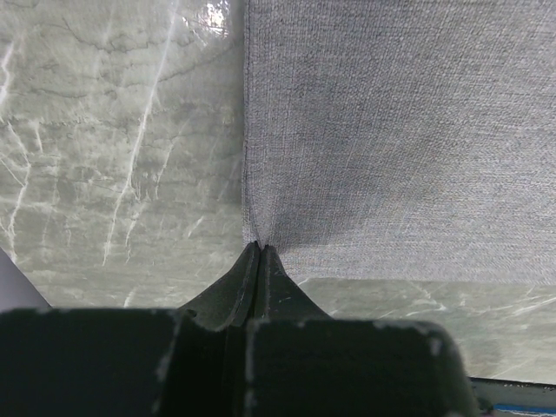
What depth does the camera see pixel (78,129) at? around 12.5 cm
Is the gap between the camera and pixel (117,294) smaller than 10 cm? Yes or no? no
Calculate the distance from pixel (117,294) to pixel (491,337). around 25.9 cm
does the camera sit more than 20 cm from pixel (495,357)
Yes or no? yes
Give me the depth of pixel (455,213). around 14.6 cm
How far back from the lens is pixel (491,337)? around 23.8 cm
